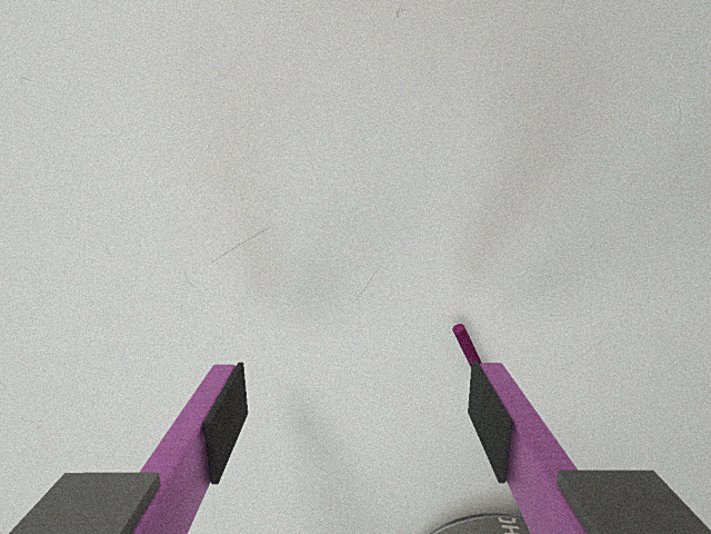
Say the depth of the spot at [281, 106].
12.3 centimeters
The spot at [286, 59] or the spot at [271, 315], farther from camera?
the spot at [271, 315]
Estimate depth: the bolt at [466, 344].
15.5 centimeters
depth of the spot at [128, 283]
14.4 centimeters
